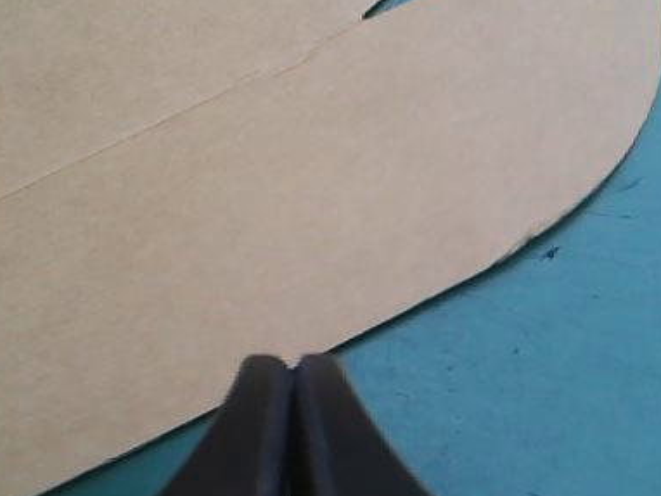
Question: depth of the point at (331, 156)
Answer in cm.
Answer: 27.0 cm

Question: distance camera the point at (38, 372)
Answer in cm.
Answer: 24.9 cm

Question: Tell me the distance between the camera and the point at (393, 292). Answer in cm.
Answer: 25.4 cm

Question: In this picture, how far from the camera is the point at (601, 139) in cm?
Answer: 27.0 cm

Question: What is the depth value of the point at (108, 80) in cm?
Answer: 28.5 cm

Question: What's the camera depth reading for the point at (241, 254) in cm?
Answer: 26.0 cm

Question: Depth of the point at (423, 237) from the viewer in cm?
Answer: 26.0 cm

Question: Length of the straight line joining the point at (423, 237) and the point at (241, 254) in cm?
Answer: 5.5 cm

